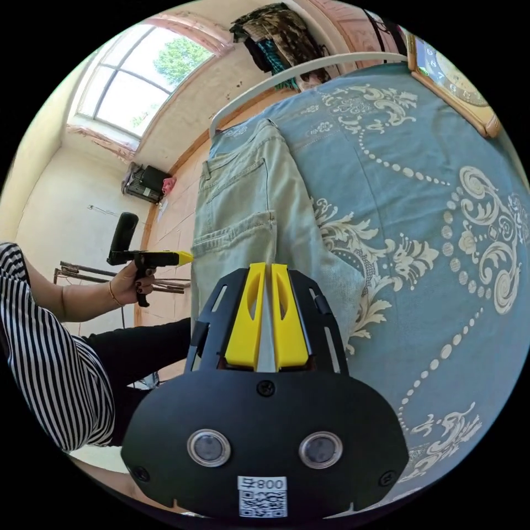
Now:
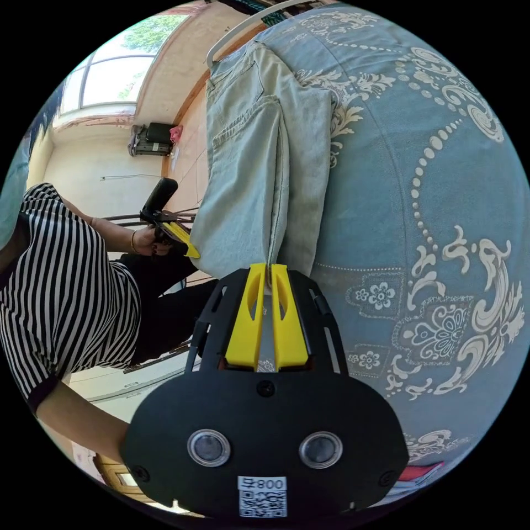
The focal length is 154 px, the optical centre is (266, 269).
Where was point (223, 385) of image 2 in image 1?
on the gripper
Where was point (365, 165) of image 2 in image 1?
[371, 375]
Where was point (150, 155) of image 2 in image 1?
[139, 199]
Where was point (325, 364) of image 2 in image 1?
on the gripper
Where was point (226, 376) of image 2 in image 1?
on the gripper
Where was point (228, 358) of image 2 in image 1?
on the gripper
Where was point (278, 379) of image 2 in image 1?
on the gripper
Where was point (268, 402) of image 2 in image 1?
on the gripper
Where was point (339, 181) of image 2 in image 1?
hidden
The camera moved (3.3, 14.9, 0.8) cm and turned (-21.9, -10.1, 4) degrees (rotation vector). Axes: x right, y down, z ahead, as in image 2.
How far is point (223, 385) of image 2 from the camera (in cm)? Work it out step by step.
In image 1: it moves with the camera, so can't triangulate
Estimated depth: about 4.5 cm
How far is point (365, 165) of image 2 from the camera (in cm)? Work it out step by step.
In image 1: (371, 375)
Lens distortion: too large to triangulate
Estimated depth: about 10.8 cm
